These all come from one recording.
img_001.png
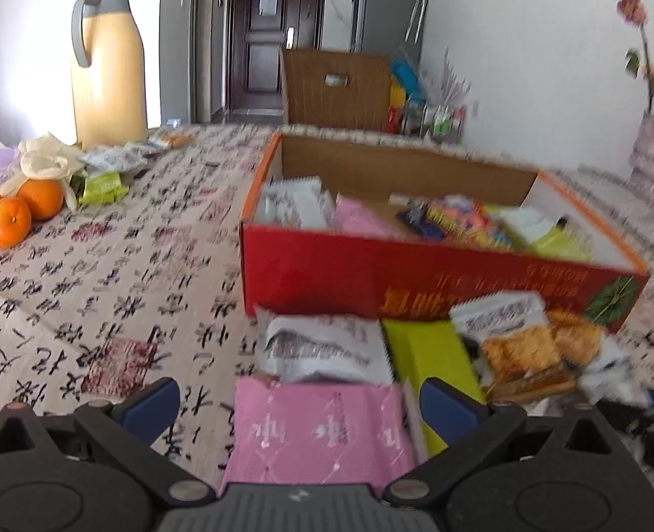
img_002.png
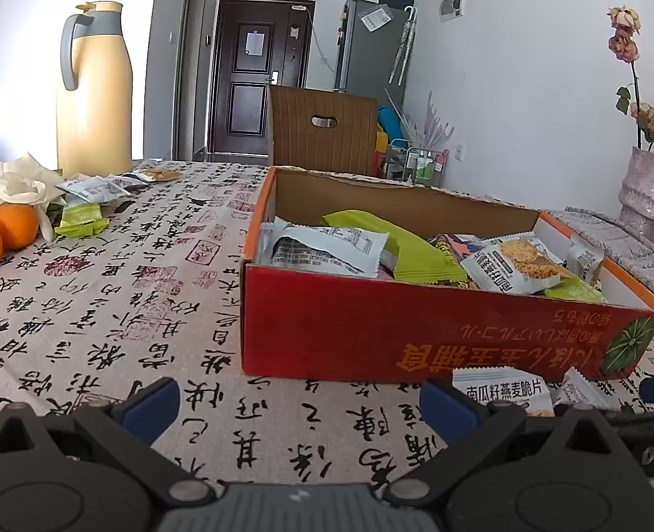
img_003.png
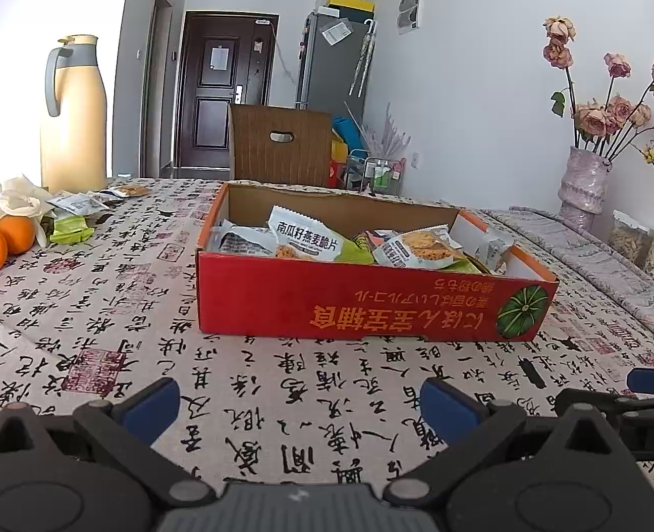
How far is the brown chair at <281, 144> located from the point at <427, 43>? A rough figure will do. Approx. 1319 millimeters.
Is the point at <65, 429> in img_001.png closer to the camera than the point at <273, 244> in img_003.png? Yes.
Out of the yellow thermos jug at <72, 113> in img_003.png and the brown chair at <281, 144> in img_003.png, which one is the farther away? The brown chair.
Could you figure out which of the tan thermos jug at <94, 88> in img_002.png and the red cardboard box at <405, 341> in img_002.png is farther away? The tan thermos jug.
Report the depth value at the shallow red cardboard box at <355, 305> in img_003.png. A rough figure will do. Approx. 286 millimeters.
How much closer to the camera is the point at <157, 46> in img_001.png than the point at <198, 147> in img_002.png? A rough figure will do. 1935 millimeters.
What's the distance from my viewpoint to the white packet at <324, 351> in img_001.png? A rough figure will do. Approx. 195 millimeters.
